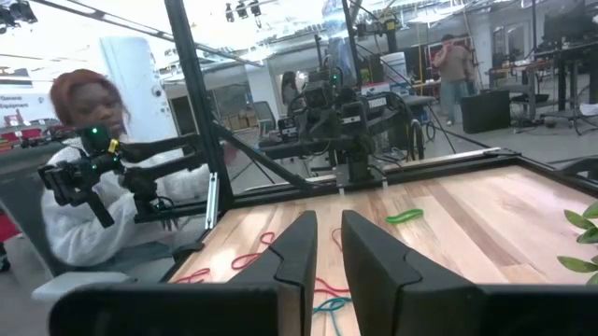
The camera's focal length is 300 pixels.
| proximity winner the spot at [295, 322] vs the spot at [13, 94] | The spot at [295, 322] |
| depth order the spot at [255, 116] vs the spot at [322, 201] - farther | The spot at [255, 116] |
| the spot at [460, 30] observed depth | 3902 mm |
| distance from the spot at [255, 116] to the spot at [250, 224] | 3915 mm |
| estimated depth of the spot at [250, 224] | 687 mm |
| the spot at [400, 257] depth value | 70 mm |
